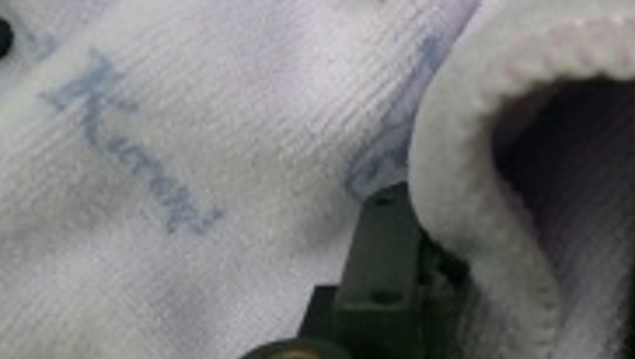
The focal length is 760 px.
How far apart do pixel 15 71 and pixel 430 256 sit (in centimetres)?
6.7

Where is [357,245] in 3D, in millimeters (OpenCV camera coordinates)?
(5, 8, 87)

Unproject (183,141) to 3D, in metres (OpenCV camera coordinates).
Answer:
(-0.017, -0.005, 0.108)

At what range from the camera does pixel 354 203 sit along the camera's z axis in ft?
0.343

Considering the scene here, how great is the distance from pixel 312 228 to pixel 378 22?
29 millimetres

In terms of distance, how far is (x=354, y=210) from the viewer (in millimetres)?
105

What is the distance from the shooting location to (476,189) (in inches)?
3.12

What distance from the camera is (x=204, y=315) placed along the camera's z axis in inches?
4.14

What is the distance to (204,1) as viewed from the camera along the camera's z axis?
0.107 meters

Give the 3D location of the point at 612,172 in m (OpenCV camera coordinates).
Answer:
(0.033, -0.001, 0.081)

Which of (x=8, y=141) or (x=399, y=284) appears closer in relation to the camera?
(x=399, y=284)

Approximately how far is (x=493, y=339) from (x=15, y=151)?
0.217 ft

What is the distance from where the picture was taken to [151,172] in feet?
0.366

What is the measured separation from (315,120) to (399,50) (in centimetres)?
1.4

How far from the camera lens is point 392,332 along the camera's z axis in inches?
2.82

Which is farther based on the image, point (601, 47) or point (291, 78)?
point (291, 78)

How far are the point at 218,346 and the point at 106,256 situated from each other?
0.024 metres

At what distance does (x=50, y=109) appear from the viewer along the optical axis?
10.8cm

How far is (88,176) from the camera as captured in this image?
0.111 m

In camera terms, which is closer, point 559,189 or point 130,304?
point 559,189

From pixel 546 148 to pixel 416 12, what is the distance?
24 mm
